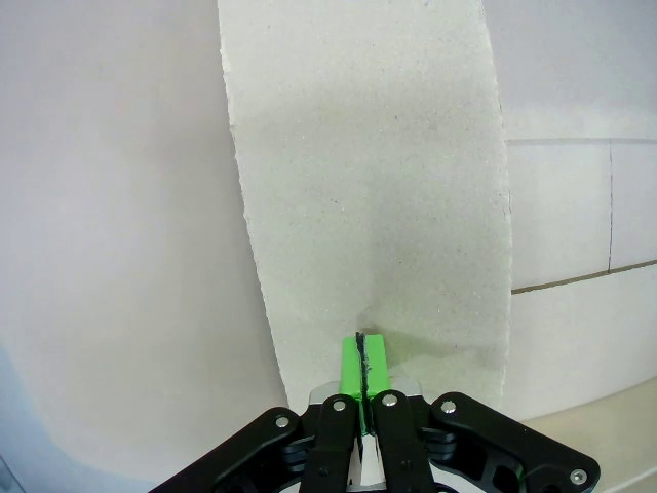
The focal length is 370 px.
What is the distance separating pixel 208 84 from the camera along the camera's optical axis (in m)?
0.215

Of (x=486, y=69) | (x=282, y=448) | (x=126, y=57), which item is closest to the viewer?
(x=282, y=448)

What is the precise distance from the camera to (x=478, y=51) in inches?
4.39

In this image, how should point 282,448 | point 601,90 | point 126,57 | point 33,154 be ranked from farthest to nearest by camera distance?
point 33,154
point 126,57
point 601,90
point 282,448

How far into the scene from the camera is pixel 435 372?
0.149 metres

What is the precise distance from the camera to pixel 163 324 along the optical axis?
0.871ft

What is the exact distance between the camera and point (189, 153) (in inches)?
9.00

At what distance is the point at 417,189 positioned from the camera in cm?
13.1

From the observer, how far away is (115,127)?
22.9cm

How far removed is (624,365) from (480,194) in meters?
0.257

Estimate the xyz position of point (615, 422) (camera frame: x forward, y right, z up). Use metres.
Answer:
(0.250, 0.281, -0.167)

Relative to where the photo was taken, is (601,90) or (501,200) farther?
(601,90)

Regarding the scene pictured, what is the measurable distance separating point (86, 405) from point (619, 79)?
550mm

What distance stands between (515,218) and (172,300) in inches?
9.68

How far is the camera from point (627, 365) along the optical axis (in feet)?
0.764

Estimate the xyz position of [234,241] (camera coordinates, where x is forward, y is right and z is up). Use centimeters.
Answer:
(24.1, -6.0, 0.5)

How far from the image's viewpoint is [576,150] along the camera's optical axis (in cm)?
19.9

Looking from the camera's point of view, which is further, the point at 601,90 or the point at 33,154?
the point at 33,154

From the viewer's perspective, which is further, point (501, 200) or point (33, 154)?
point (33, 154)

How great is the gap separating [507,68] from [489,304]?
0.152m

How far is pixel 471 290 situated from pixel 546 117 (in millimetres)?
143

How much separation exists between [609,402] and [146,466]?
1.529ft

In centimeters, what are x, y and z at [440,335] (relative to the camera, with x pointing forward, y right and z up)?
(14.4, 4.7, -3.5)
